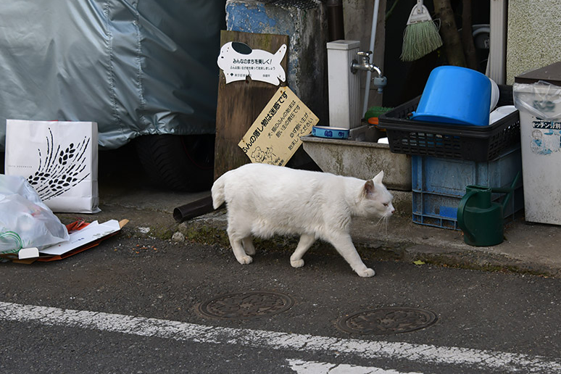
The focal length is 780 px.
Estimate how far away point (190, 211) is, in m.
5.566
